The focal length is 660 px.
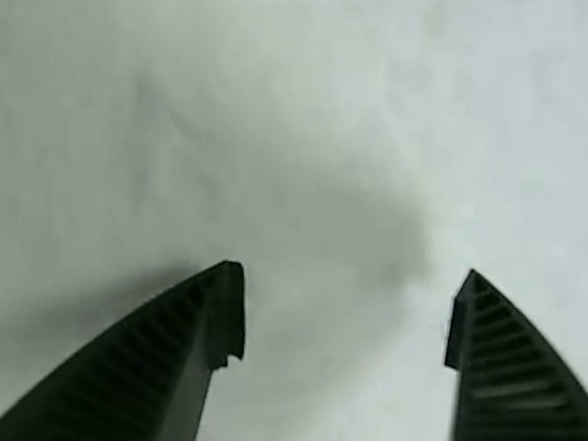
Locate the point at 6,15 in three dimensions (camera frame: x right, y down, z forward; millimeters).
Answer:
(-53, -38, 119)

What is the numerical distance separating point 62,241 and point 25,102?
27mm

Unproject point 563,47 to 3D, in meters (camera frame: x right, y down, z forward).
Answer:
(0.056, -0.036, 0.140)

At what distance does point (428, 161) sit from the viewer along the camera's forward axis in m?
0.14

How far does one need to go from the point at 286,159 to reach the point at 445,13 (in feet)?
0.14

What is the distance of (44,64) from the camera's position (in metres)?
0.12

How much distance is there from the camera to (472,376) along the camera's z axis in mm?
101

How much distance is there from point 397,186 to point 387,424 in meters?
0.05

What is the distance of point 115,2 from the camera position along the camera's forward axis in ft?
0.40

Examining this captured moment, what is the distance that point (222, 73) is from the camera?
0.13m

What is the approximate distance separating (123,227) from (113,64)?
3.1cm

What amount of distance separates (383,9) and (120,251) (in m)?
0.07

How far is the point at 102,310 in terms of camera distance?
0.419ft

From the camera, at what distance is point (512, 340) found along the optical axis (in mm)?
107

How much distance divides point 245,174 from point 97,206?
0.097 feet

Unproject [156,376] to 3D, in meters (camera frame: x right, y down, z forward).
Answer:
(-0.020, 0.022, 0.096)

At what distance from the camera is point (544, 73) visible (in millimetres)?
140

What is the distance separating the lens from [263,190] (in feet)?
0.43
